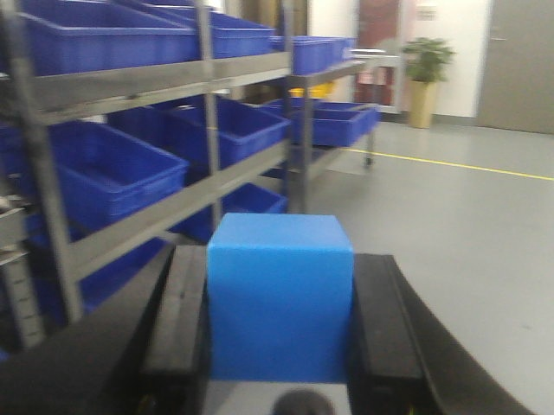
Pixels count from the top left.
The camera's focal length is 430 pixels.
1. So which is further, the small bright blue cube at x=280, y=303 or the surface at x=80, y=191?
the surface at x=80, y=191
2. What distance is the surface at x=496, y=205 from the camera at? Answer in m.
3.148 m
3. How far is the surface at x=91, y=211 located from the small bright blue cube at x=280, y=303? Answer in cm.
116.7 cm
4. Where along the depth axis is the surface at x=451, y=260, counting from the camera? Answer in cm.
243.0 cm
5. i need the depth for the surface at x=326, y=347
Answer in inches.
4.0 in
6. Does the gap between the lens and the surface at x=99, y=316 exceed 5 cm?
yes
